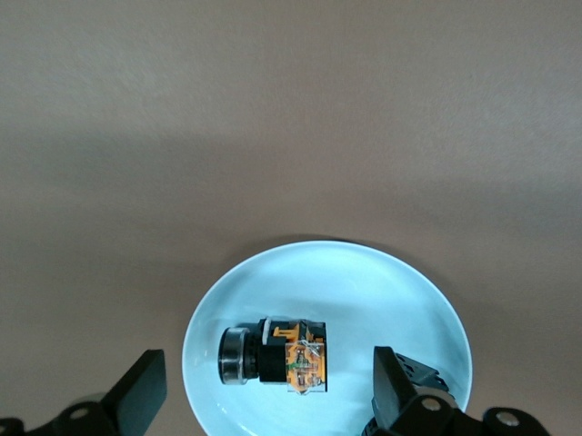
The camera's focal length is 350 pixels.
Q: What's the depth to the spot at (456, 91)?
A: 200 millimeters
Q: Tell me the distance from the viewpoint to the spot at (147, 233).
A: 235 millimeters
Q: Not the pixel distance, the real one: how far is the spot at (456, 91) from the spot at (232, 361)?
A: 206 millimeters
Q: Depth reading at the spot at (66, 163)?
A: 230 millimeters
